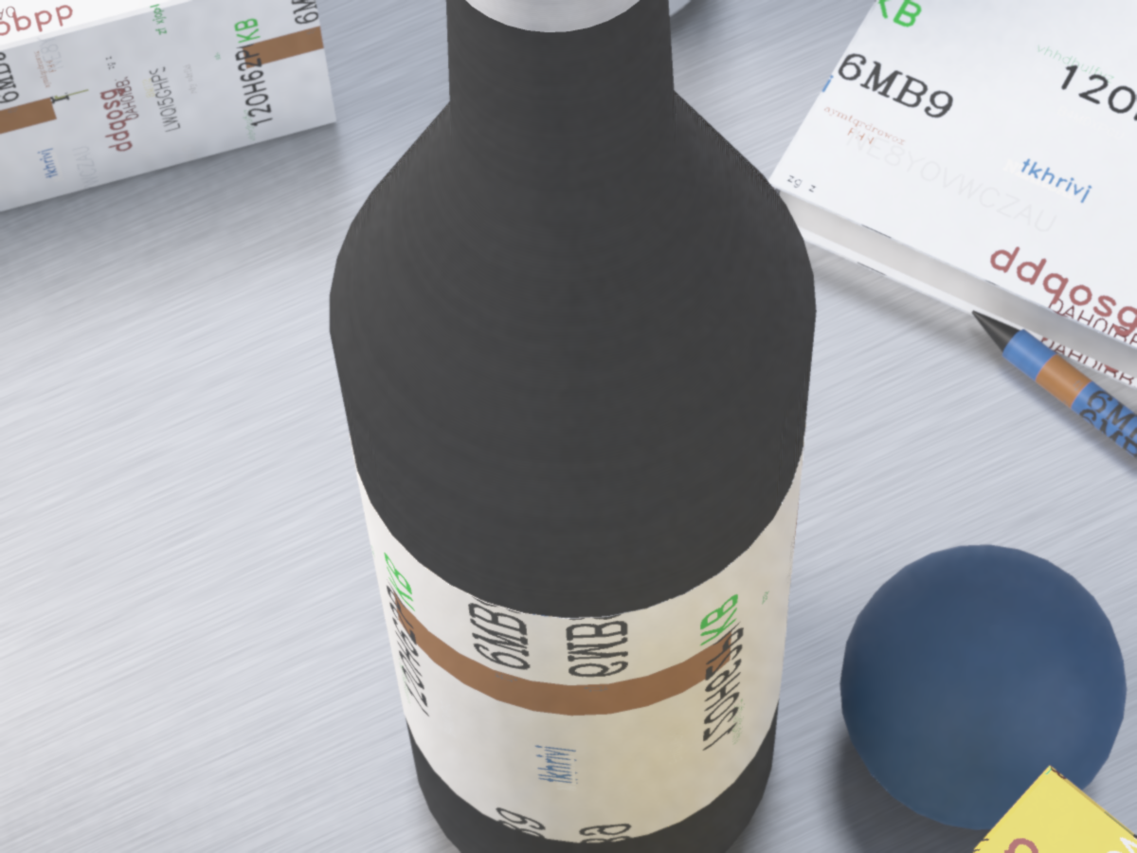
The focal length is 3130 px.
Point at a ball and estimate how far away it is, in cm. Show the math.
Location: (981, 682)
Edges: (850, 739), (1112, 626)
Size in the image = sqrt((1112 - 850)**2 + (739 - 626)**2) = 285 px
Actual size ~ 5.6 cm
Depth = focal length * actual size / size in the image = 3130 * 5.6 / 285 = 61.5 cm
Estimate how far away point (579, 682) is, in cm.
52.8
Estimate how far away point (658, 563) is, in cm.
48.9
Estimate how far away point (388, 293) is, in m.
0.464
